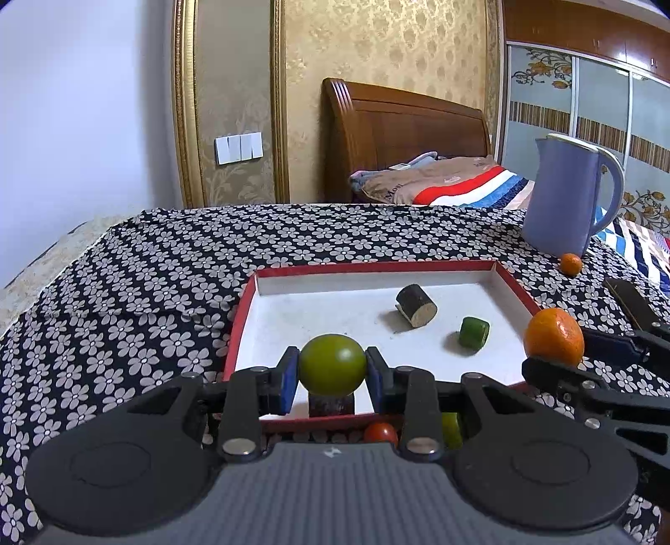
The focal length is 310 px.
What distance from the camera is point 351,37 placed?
111.3cm

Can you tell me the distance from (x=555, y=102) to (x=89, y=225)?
12.915 feet

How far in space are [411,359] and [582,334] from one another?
0.169m

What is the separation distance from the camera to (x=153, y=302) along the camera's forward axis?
36.4 centimetres

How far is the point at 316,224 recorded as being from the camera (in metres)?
0.574

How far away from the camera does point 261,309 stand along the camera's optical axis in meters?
0.346

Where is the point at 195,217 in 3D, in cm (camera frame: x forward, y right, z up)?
(60.8, -28.6, 13.0)

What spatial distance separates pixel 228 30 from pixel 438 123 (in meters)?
1.361

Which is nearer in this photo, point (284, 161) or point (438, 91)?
point (284, 161)

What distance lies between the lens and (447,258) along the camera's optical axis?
472 millimetres

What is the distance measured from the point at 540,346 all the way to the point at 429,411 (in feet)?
0.386

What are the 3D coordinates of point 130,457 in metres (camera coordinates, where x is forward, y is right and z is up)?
(0.049, -0.043, -0.038)

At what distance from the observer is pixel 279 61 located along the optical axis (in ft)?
2.932

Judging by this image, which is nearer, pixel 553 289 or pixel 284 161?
pixel 553 289

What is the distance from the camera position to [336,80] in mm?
1118

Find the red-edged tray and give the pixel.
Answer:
[240,312]

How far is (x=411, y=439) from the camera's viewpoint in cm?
6.4

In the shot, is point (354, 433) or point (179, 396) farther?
point (354, 433)
